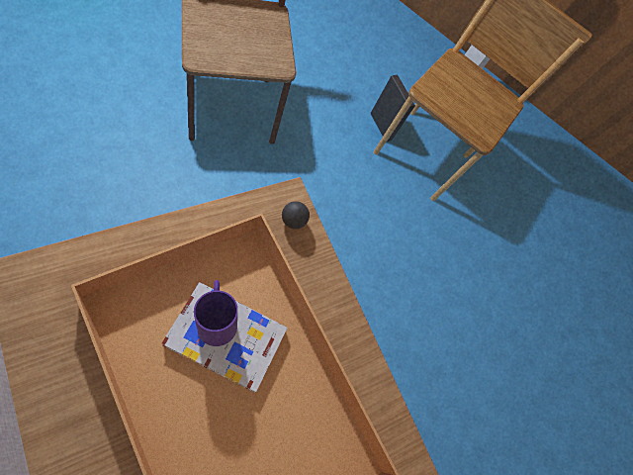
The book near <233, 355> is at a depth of 88.7 centimetres.
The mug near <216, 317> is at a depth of 90.1 centimetres.
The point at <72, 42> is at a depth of 208.6 centimetres.
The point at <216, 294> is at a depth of 84.1 centimetres.
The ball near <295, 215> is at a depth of 100.6 centimetres.
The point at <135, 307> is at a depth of 90.2 centimetres.
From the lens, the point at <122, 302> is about 89.9 centimetres away.
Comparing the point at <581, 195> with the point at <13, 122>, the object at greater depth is the point at <581, 195>.
